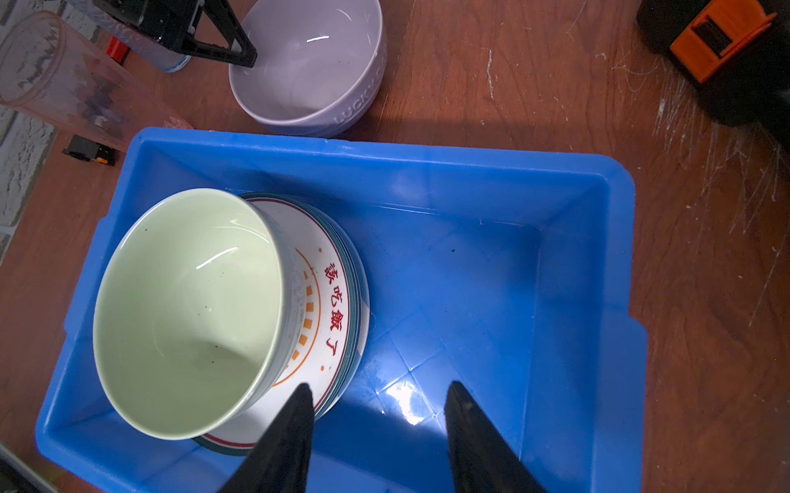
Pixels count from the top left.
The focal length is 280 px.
> Quick check: fingertips to the blue plastic bin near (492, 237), along the approach axis, how far? Report lengths in centimetres. Digits only.
15.4
> Would you say the blue plastic bin is left or right of the gripper?
right
